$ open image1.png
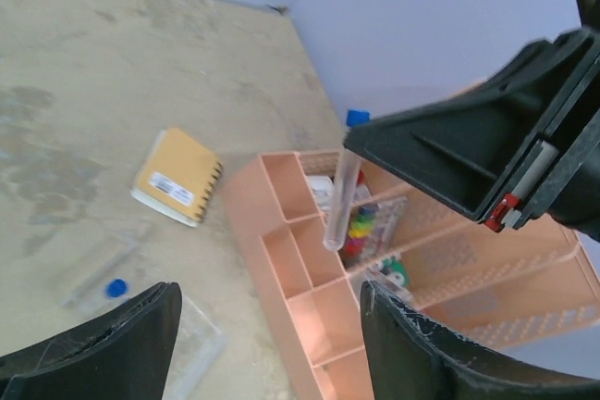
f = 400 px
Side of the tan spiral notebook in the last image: left.
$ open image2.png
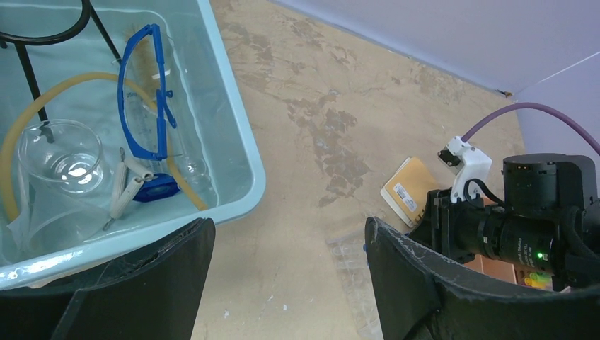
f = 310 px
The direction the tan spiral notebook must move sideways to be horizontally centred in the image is left.
